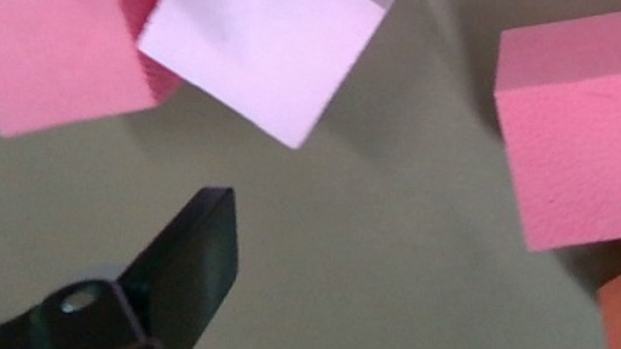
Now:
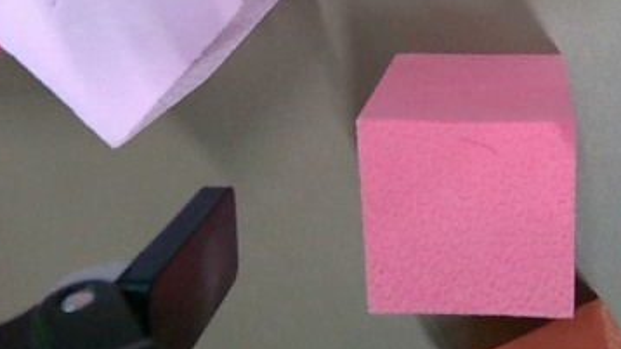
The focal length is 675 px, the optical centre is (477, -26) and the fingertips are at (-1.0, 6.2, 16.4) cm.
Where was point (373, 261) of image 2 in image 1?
[526, 207]
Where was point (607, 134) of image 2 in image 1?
out of view
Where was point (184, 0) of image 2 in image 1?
[333, 17]
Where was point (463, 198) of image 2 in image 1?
[594, 142]
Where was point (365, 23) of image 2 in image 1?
[469, 9]
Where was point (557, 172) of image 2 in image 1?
out of view
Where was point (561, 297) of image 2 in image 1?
out of view
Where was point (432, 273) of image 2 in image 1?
[577, 210]
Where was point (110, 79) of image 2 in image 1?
[282, 92]
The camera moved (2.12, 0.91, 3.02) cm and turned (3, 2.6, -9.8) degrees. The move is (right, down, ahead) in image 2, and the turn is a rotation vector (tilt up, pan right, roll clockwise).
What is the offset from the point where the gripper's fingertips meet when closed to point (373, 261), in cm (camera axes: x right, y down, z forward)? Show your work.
Same point in image 1: (526, 207)
Lens distortion: small
Corrected for the turn = (526, 207) rotated by (-3, -2.6, 9.8) degrees = (452, 249)
Shift in x = 452 − 373 = 79 px
Pixels from centre = 452 − 477 = -25 px
Depth = (focal length × move right − pixels from centre × move ahead) / shift = (675 × 2.12 − (-25) × 3.02) / 79 = (1431 − (-75.5)) / 79 = 1506.5 / 79 = 19.1 cm
Right of the camera = (x − centre x) × depth / focal length = (373 − 477) × 19.1 / 675 = -2.9 cm
Down from the camera = (y − centre y) × depth / focal length = (261 − (-26)) × 19.1 / 675 = 8.1 cm
Offset = (right, down, depth) − fingertips = (-2.9, 8.1, 19.1) − (-1.0, 6.2, 16.4) = (-1.9, 1.9, 2.7) cm
Between the fingers? no
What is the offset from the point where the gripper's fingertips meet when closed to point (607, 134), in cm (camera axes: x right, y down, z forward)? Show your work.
Same point in image 1: out of view, so can't triangulate
Depth by eye ≈ 24.2 cm
Right of the camera = (x − centre x) × depth / focal length = (607 − 477) × 24.2 / 675 = 4.7 cm
Down from the camera = (y − centre y) × depth / focal length = (134 − (-26)) × 24.2 / 675 = 5.7 cm
Offset = (right, down, depth) − fingertips = (4.7, 5.7, 24.2) − (-1.0, 6.2, 16.4) = (5.7, -0.5, 7.8) cm
Between the fingers? no
